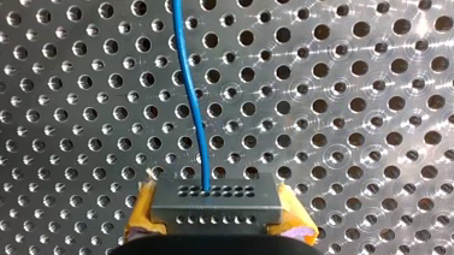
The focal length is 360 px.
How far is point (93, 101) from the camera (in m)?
0.228
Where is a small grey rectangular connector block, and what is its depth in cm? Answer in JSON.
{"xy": [235, 209], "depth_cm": 11.4}
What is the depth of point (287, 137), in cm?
21.6
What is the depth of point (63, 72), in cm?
22.6
